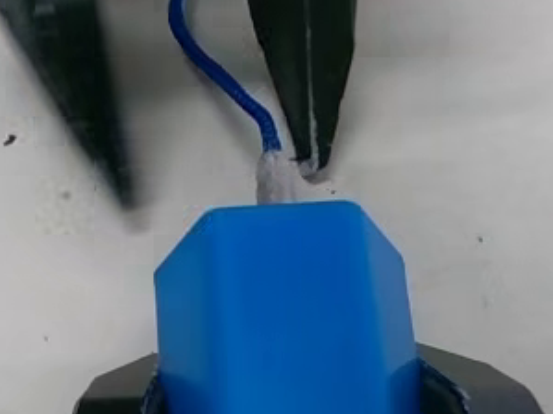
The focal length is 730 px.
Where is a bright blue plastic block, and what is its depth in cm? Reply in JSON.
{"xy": [289, 359], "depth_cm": 7.7}
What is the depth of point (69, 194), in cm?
11.9
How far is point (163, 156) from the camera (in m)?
0.121
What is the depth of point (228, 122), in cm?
12.3
